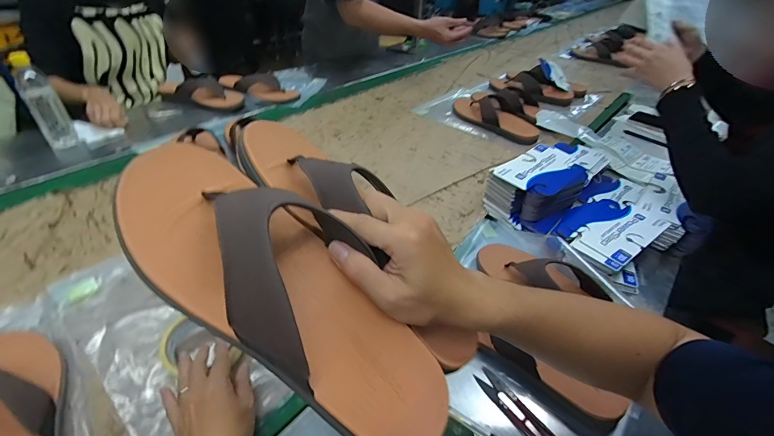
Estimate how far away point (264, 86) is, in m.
1.169
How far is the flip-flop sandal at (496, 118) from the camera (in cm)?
109.1
